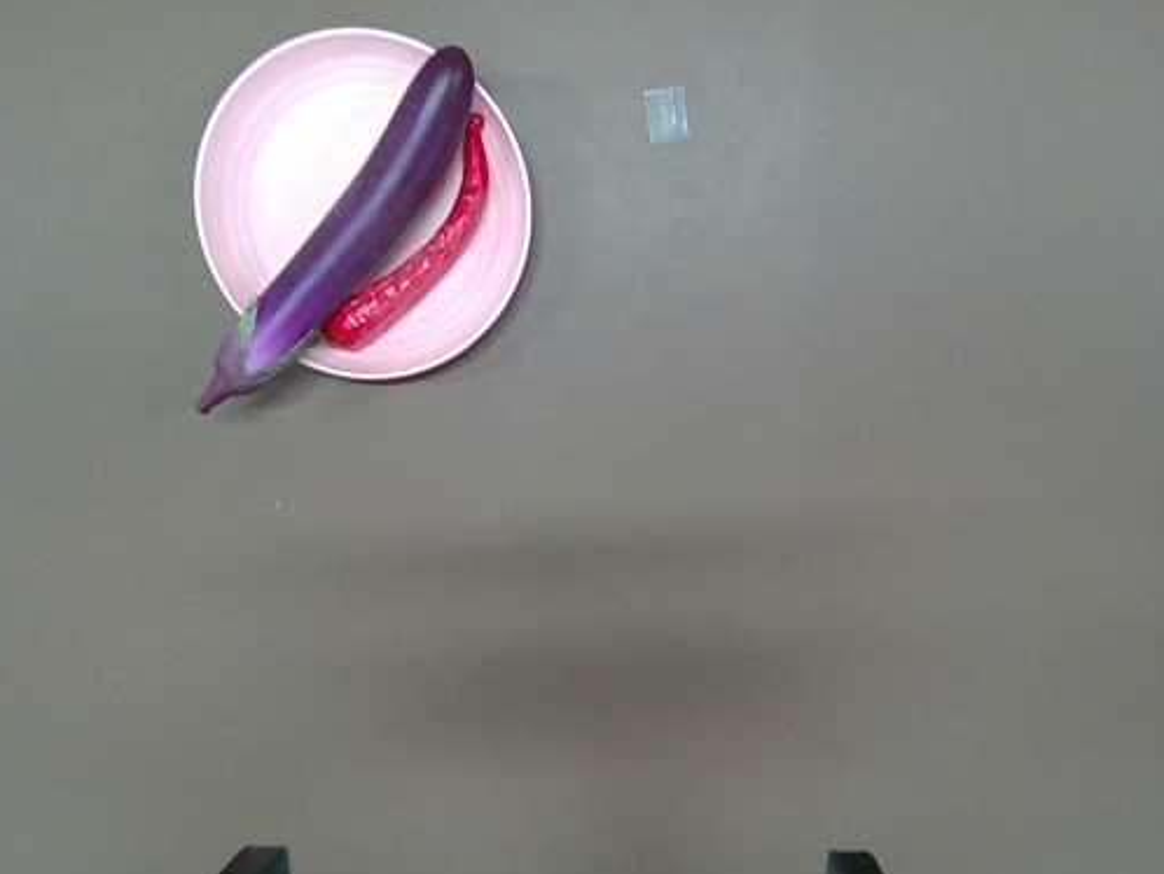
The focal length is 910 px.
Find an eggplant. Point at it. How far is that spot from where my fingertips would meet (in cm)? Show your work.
Where the fingertips would meet: at (562, 869), depth: about 16.4 cm
Eggplant: at (412, 155), depth: about 49.7 cm
Forward = object depth - fingertip depth = 49.7 - 16.4 = 33.3 cm
Right of the fingertips: about -10.4 cm
Down from the fingertips: about -26.7 cm
Distance = sqrt(forward^2 + right^2 + down^2) = sqrt(33.3^2 + (-10.4)^2 + (-26.7)^2) = 43.9 cm
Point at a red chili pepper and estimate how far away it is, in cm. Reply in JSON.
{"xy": [375, 307], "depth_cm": 54.4}
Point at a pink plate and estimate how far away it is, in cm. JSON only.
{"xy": [293, 129], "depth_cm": 53.6}
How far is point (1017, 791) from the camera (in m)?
0.652
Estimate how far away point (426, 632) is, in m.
0.618
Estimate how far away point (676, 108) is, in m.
0.546
